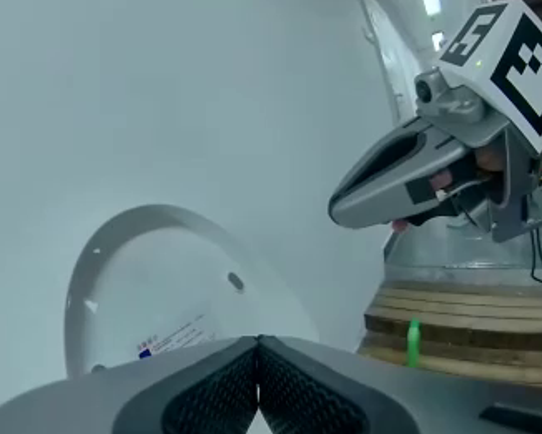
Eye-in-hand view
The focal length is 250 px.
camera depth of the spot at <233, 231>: 0.572m
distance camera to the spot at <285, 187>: 0.730m
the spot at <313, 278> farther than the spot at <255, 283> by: 0.353m
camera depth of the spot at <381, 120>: 1.602m
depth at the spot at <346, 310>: 1.028m
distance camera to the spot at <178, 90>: 0.473m
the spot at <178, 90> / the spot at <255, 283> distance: 0.428m
